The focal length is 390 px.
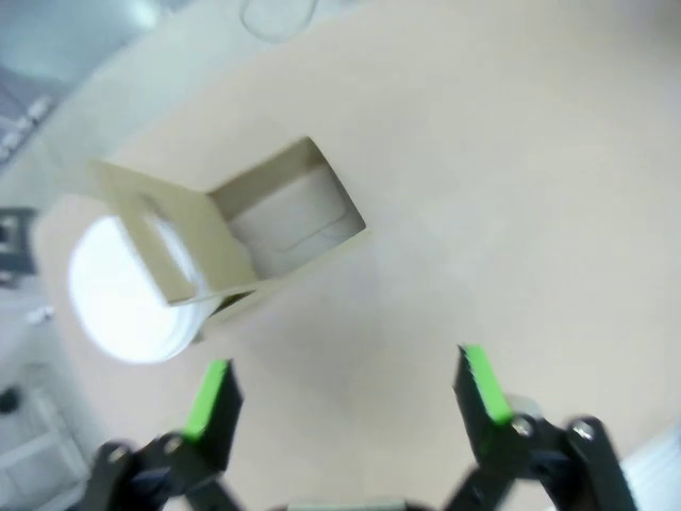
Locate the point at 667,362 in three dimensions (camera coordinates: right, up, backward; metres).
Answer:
(0.379, -0.117, -0.319)

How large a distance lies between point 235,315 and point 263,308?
0.102ft

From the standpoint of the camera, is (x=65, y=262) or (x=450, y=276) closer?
(x=450, y=276)

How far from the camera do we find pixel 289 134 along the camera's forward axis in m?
0.37

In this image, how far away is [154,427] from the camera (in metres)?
0.39

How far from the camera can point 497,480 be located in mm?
74

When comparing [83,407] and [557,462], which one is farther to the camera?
[83,407]

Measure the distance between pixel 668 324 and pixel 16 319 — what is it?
2.33m

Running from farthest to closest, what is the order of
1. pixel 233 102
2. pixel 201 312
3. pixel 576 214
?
pixel 233 102 > pixel 576 214 > pixel 201 312

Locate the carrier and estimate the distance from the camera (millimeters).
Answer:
[279, 218], 370 millimeters

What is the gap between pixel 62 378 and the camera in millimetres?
1439

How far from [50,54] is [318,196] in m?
2.19

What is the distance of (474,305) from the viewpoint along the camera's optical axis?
1.142 feet

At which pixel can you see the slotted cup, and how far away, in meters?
(113,292), 0.199 meters

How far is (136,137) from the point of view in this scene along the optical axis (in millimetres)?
391

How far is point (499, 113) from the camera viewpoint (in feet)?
1.13

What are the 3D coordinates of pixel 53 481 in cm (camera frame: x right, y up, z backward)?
(-136.9, -105.4, -124.7)

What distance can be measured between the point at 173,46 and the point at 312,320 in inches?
60.59

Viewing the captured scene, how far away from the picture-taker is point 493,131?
1.132 feet
